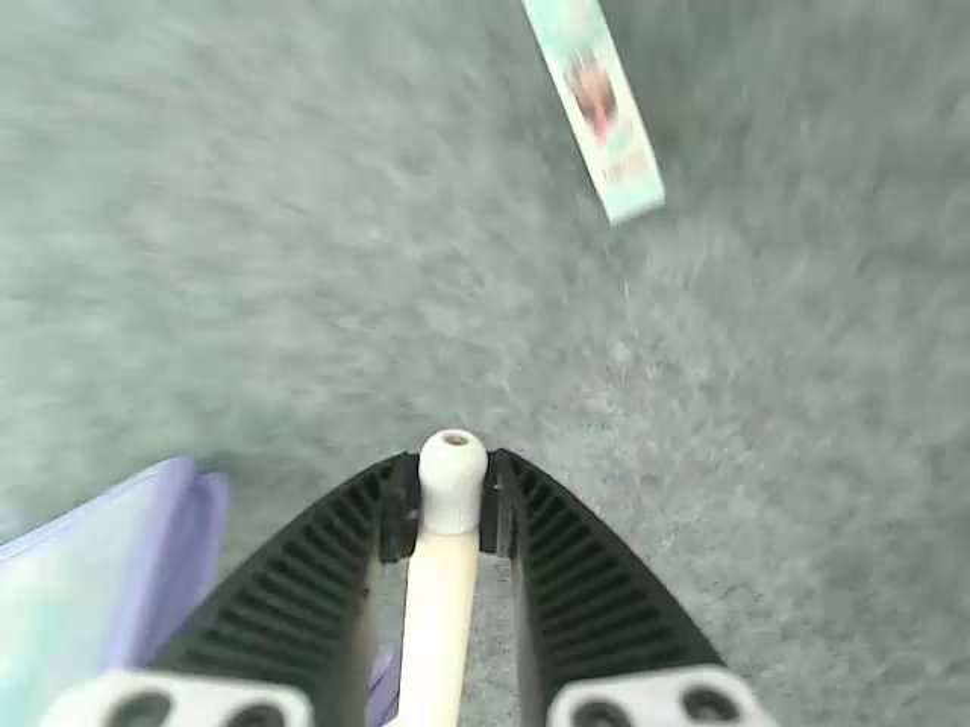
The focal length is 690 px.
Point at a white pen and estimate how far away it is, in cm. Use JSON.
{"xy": [435, 606], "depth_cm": 13.4}
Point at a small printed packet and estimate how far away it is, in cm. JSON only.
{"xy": [594, 99], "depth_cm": 18.7}
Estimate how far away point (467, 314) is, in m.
0.217
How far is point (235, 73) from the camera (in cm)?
20.6
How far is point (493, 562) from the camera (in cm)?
23.9
